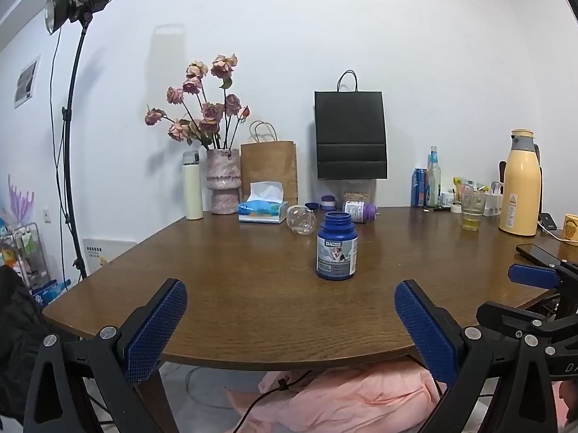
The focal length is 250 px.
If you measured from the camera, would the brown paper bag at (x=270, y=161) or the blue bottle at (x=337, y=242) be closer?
blue bottle
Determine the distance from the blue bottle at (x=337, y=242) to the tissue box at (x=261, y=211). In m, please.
0.404
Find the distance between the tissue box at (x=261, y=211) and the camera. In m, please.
0.727
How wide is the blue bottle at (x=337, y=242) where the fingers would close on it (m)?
0.061
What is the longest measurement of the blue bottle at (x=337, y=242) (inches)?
4.1
